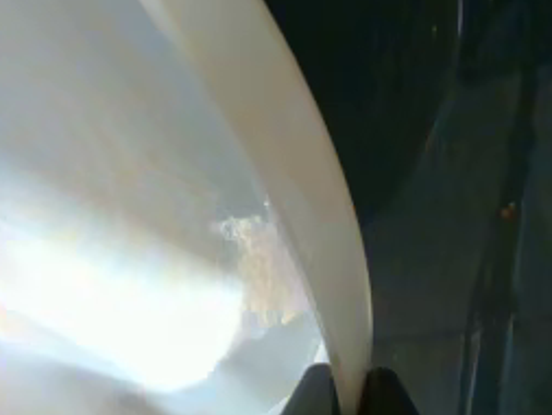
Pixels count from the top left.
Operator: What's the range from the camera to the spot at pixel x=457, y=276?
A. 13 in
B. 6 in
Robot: B
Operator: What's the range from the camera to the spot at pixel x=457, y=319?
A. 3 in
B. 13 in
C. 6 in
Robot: C
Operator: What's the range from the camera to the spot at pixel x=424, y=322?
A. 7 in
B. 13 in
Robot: A
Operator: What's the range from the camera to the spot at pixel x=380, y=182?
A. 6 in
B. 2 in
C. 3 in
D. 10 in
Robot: A
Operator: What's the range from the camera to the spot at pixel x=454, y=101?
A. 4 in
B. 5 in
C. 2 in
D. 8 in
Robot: B
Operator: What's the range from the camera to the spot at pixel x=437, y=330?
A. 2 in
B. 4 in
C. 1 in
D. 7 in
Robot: D
